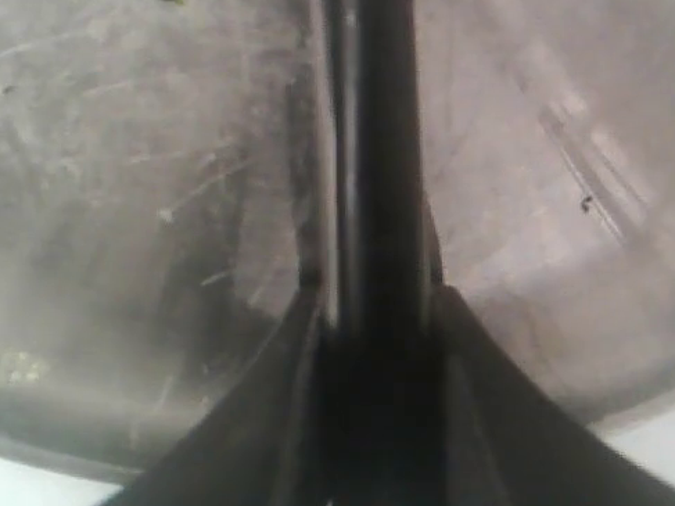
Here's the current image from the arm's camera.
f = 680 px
<question>Please tell me the depth of the knife located at (x=367, y=89) as seen from the camera. Round it.</question>
<answer>Approximately 4 inches.</answer>
<question>Verify: the spot at (x=243, y=438) has smaller depth from the camera than the spot at (x=674, y=476). Write 1 for yes and 0 for no.</question>
<answer>1</answer>
<question>In this picture, how far from the camera is the spot at (x=85, y=480)? Round it.</question>
<answer>Approximately 5 inches.</answer>
